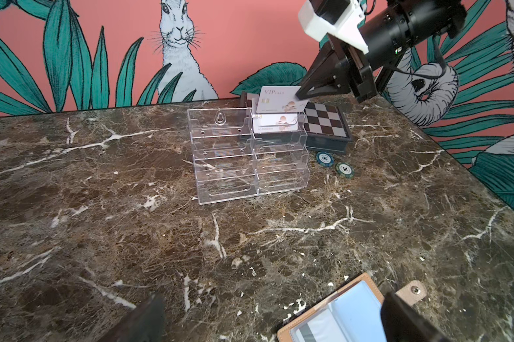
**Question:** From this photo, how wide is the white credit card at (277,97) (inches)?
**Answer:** 1.7 in.

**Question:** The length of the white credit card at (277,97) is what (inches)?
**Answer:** 3.2 in.

